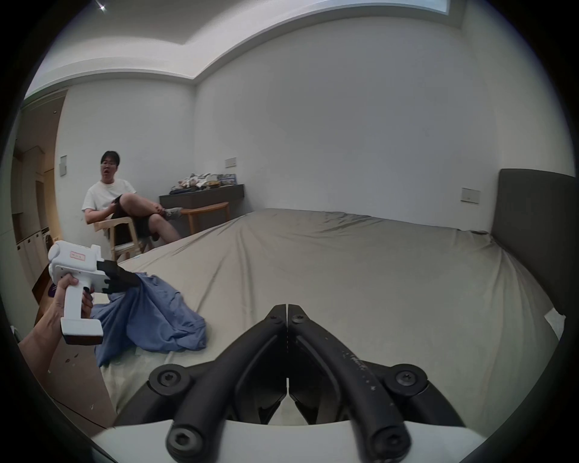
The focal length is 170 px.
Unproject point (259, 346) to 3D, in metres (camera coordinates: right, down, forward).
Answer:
(-0.014, 0.052, 0.065)

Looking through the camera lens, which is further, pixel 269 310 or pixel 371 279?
pixel 371 279

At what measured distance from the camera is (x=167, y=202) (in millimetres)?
1563

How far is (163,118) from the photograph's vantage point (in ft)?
4.800

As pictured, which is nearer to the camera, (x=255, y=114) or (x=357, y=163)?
(x=357, y=163)

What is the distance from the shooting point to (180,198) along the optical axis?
1.355m

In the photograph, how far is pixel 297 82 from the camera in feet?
3.578

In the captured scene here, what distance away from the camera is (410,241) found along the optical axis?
72.6cm

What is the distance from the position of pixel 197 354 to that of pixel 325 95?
1593 millimetres

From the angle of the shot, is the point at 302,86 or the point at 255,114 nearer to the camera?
the point at 302,86

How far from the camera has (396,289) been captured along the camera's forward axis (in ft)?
1.397

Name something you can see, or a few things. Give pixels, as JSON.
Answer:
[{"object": "wooden chair", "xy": [121, 231]}, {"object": "person", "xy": [124, 207]}]

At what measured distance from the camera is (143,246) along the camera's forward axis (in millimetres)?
1091

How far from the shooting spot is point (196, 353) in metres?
0.260

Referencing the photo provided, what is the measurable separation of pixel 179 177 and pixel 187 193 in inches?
35.50

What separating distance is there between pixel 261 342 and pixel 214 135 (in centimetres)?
221.5

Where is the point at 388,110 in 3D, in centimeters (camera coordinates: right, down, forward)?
(69.1, -84.4, 86.4)

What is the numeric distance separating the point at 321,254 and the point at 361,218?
60.8 cm
